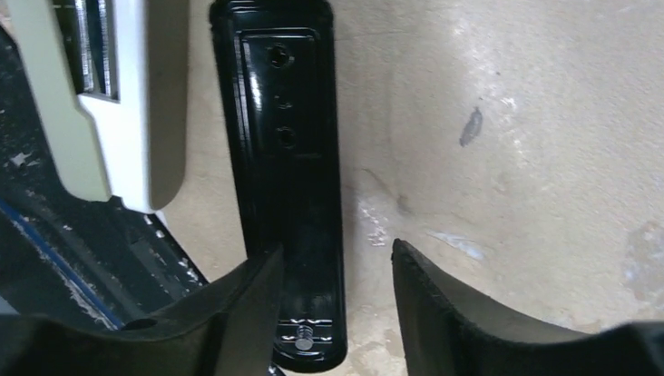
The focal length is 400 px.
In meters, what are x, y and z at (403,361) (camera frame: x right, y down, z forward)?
(0.037, 0.089, 0.198)

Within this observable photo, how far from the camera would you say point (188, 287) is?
195 millimetres

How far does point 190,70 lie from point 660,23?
159mm

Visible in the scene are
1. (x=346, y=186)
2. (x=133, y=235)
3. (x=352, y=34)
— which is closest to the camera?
(x=352, y=34)

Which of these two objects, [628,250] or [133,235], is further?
[133,235]

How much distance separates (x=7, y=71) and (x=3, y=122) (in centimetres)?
2.3

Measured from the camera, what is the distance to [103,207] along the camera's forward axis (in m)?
0.182

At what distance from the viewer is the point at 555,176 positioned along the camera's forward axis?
0.146m

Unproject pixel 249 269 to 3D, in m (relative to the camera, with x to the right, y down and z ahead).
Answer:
(-0.023, 0.023, 0.110)

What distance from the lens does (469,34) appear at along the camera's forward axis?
13.1cm

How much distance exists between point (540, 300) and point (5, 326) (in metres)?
0.186

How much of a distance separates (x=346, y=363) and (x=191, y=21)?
0.573 feet

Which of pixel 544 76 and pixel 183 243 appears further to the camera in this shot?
pixel 183 243

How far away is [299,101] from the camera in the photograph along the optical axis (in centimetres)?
11.7

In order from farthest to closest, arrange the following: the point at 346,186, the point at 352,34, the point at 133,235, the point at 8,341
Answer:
the point at 133,235
the point at 346,186
the point at 352,34
the point at 8,341

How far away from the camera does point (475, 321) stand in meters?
0.075

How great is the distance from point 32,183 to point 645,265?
269 mm

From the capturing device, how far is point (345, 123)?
5.94 inches

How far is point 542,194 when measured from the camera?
0.150m

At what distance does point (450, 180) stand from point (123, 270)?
0.534ft

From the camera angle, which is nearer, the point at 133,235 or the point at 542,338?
the point at 542,338

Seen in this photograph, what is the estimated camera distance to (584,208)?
0.150 m

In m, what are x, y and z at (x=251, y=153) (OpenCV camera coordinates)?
(-0.025, -0.011, 0.126)
